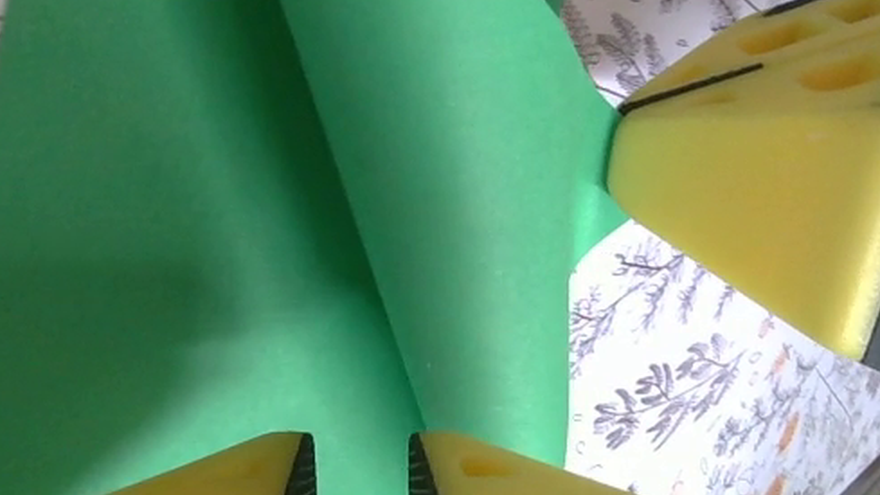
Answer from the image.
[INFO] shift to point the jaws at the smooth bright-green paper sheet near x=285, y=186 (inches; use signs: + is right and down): -0.4, -1.2
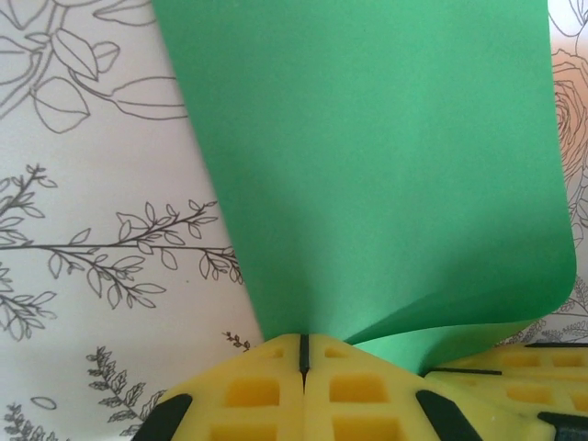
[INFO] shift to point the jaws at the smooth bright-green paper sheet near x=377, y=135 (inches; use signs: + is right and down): 0.7, -2.1
